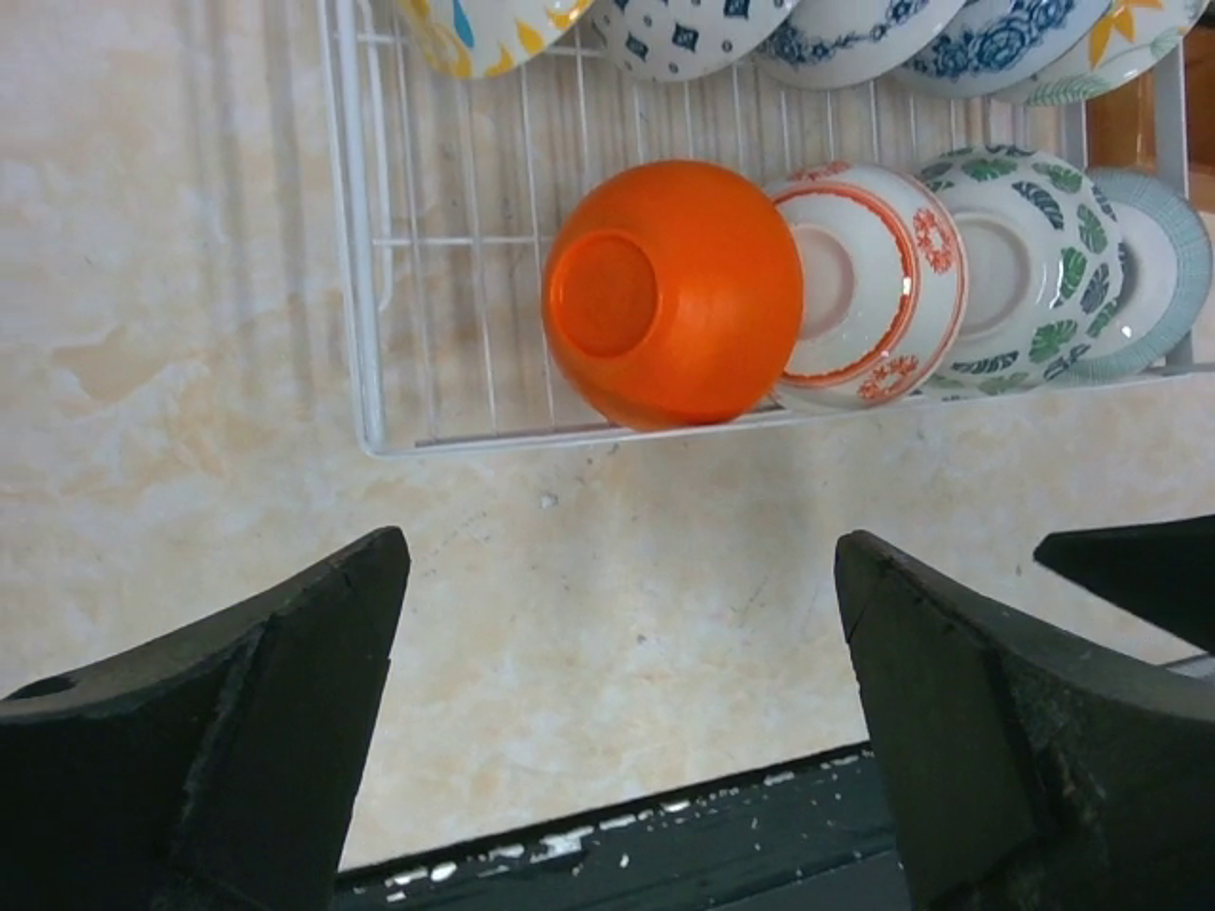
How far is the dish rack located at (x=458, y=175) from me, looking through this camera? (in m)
The dish rack located at (x=458, y=175) sits about 0.359 m away.
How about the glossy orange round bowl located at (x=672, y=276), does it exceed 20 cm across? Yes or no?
No
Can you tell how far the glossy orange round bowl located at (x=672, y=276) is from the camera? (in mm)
The glossy orange round bowl located at (x=672, y=276) sits about 255 mm away.
